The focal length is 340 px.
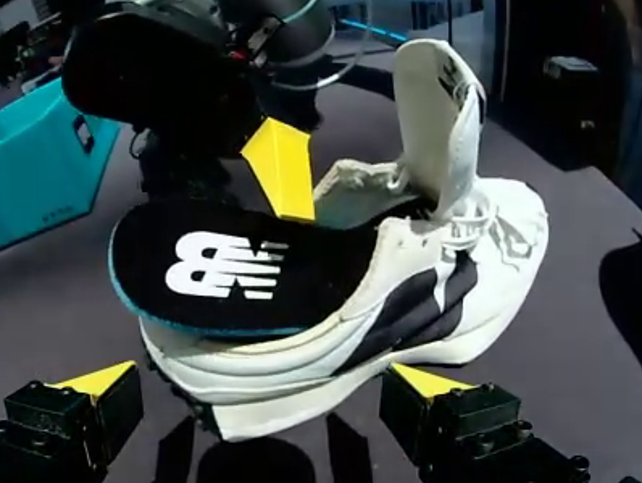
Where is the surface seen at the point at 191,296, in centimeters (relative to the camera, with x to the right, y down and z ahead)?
(-3.9, 1.7, 9.8)

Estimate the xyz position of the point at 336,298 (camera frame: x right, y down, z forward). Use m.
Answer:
(0.006, 0.023, 0.137)

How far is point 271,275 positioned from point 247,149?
5.7 centimetres

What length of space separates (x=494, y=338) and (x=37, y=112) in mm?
832

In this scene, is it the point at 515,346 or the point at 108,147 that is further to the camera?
the point at 108,147

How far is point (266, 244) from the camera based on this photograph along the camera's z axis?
13.1cm

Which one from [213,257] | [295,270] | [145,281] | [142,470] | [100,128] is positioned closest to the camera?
[145,281]

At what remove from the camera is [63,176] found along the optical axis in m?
0.31

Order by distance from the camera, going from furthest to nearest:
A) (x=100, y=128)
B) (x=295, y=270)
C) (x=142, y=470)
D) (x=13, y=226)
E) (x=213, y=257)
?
1. (x=100, y=128)
2. (x=13, y=226)
3. (x=142, y=470)
4. (x=295, y=270)
5. (x=213, y=257)

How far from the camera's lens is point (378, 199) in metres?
0.18

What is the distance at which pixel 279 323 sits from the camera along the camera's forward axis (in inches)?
4.57

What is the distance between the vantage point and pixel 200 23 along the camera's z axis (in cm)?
16.6

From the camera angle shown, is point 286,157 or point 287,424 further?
point 287,424

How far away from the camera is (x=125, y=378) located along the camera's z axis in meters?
0.08

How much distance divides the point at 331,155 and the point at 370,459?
0.31 meters

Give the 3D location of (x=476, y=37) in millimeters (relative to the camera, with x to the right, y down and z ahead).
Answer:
(958, -1153, 1585)

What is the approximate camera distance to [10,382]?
189mm

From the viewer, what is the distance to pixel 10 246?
32.5 centimetres

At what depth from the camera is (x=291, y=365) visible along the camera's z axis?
134 mm

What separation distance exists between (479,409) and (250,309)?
3.05 inches

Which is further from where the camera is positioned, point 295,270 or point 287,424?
point 287,424

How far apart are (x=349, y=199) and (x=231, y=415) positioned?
0.14 meters

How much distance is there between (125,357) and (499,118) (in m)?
0.54
